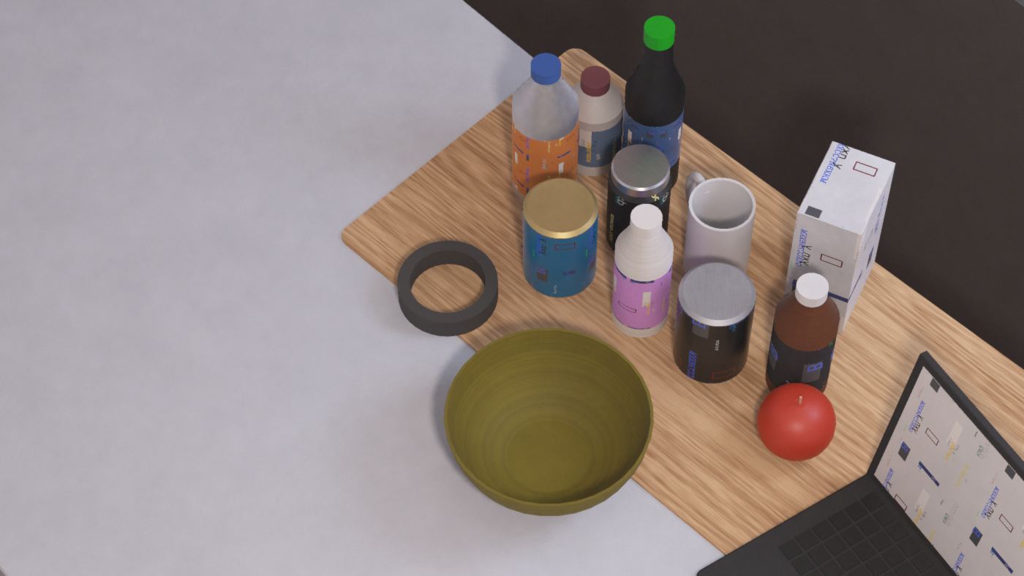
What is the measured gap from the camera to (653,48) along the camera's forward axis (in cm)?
222.4

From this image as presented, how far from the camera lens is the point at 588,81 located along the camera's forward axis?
7.607 feet

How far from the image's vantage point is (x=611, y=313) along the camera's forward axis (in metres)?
2.304

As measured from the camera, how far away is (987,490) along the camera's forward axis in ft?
6.667

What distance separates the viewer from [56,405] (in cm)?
225.3

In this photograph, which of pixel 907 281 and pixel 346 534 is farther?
pixel 907 281

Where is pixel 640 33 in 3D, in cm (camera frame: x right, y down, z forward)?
(16.8, -33.3, 301.3)

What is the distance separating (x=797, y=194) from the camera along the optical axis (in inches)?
116.02

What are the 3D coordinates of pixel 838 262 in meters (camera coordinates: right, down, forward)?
(0.312, -0.024, 2.204)

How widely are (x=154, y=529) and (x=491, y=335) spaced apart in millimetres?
384

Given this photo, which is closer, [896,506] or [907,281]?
[896,506]

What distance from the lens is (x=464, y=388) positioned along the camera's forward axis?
219.1cm

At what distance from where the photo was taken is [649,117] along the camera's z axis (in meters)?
2.286

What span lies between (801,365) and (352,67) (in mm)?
627

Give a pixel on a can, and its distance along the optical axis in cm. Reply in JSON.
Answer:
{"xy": [713, 322], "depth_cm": 217.1}

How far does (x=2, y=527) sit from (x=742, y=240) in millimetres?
763

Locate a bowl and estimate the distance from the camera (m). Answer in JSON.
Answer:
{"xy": [548, 421], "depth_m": 2.232}

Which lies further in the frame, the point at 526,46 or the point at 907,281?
the point at 526,46

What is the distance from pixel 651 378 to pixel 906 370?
25.2 centimetres
